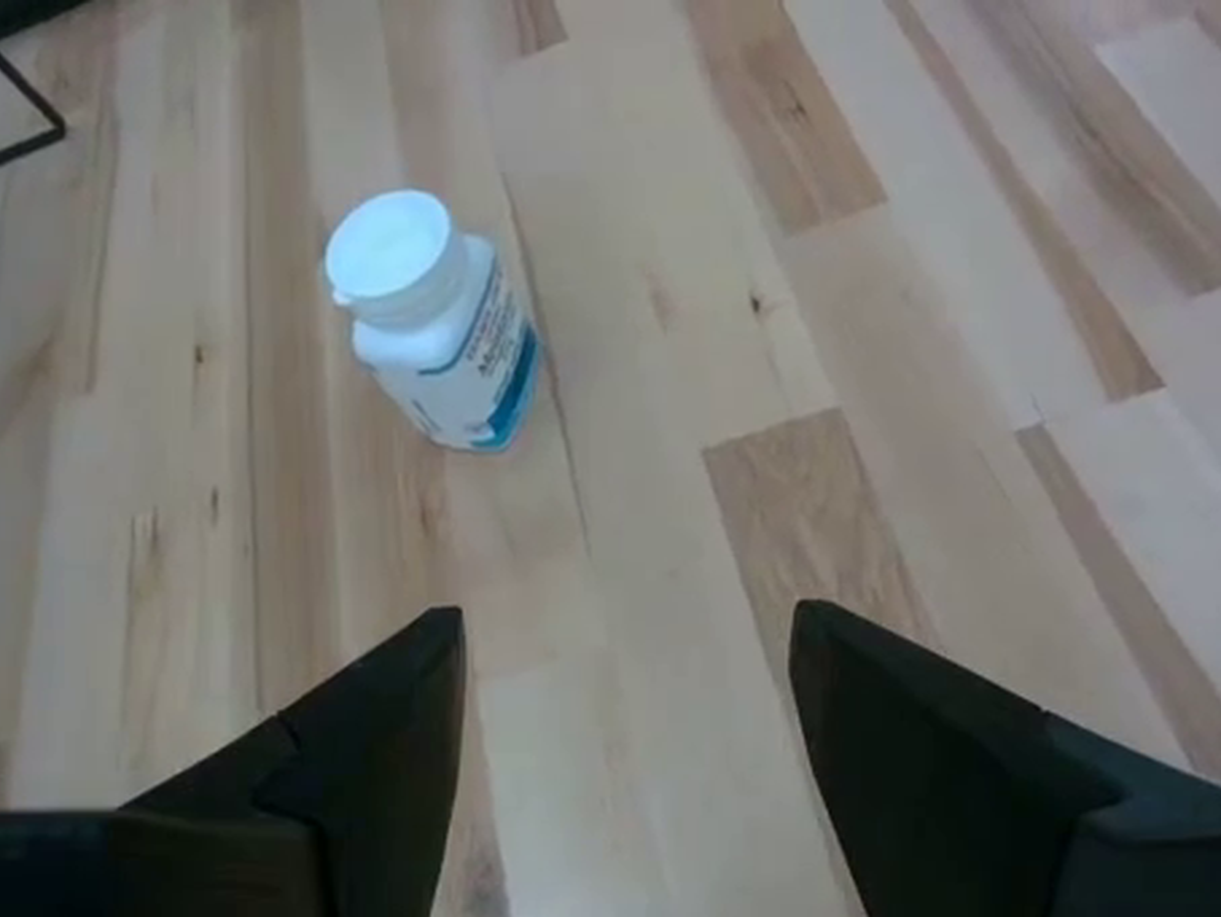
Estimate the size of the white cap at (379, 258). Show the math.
Physical span ≈ 4.1 cm
Edges: (326, 258), (463, 258)
Span in pixels = 463 − 326 = 137 px
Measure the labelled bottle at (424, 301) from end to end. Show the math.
Physical span ≈ 9.0 cm
Edges: (372, 200), (500, 449)
Span in pixels = √((500 − 372)² + (449 − 200)²) = 280 px
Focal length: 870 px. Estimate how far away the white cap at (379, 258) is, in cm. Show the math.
Depth = focal length × physical span ÷ span in pixels = 870 × 4.1 ÷ 137 = 26.0 cm
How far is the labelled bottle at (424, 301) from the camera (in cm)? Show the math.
Depth = focal length × physical span ÷ span in pixels = 870 × 9.0 ÷ 280 = 28.0 cm
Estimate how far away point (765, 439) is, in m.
0.28
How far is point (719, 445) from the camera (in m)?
0.28
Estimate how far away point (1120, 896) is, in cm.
5.3
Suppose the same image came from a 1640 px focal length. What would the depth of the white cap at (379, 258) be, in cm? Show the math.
Depth = focal length × physical span ÷ span in pixels = 1640 × 4.1 ÷ 137 = 49.1 cm
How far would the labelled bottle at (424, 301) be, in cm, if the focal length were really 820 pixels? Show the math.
Depth = focal length × physical span ÷ span in pixels = 820 × 9.0 ÷ 280 = 26.4 cm
